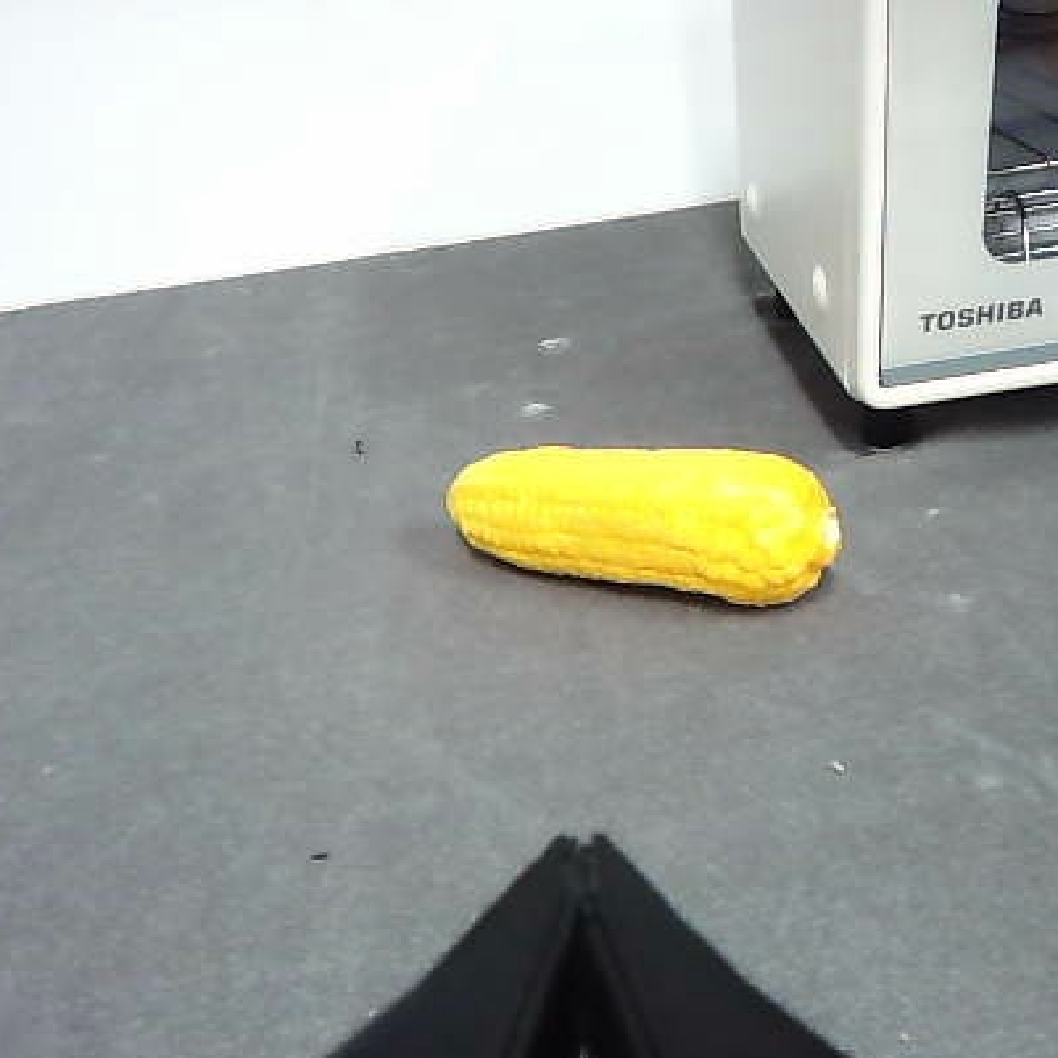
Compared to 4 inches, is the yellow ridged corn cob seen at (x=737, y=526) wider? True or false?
false
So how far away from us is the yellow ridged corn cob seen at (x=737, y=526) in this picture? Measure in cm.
34.2 centimeters
